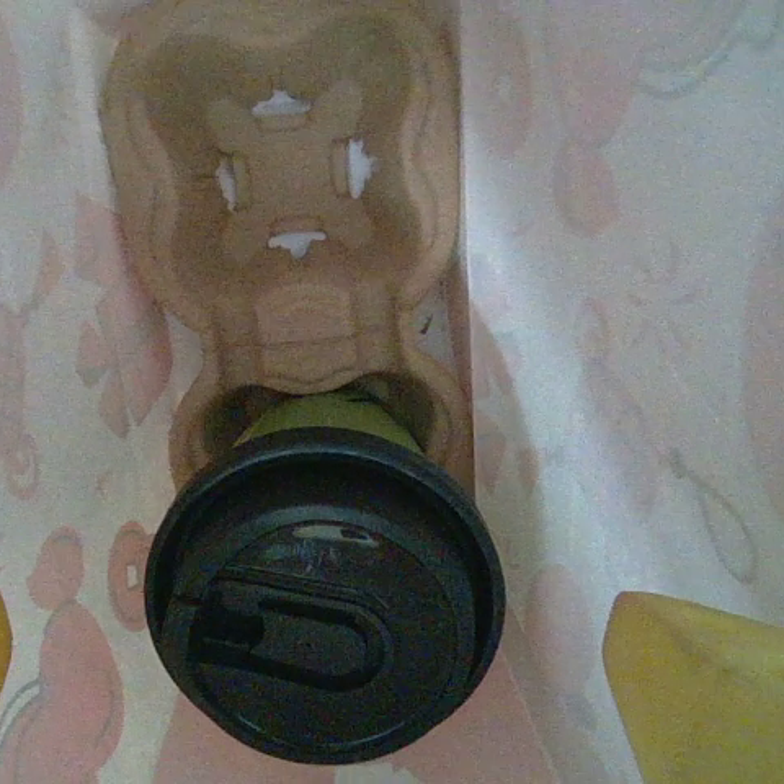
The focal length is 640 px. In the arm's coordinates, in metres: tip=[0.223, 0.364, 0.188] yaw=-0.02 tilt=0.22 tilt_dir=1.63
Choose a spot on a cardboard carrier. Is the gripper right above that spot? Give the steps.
Cardboard carrier: at (289, 229)
Spot straight below the gripper: (312, 486)
Gap right in the picture: about -0.010 m
Gap up in the picture: about 0.056 m
Picture right, in the arm's axes = (cos(yaw), sin(yaw)) = (cos(-0.02), sin(-0.02)) = (1.000, -0.020)
Picture up, in the arm's axes = (-sin(yaw), cos(yaw)) = (0.020, 1.000)
Move = gap right * picture right + gap up * picture up = -0.010 * (1.000, -0.020) + 0.056 * (0.020, 1.000) = (-0.009, 0.056) m
Goal = tip + move = (0.223, 0.364) + (-0.009, 0.056) = (0.214, 0.420) m
Distance to move = sqrt((-0.009)^2 + 0.056^2) = 0.057 m
Lined up (within 0.02 m)? 0.057 >= 0.02, so no
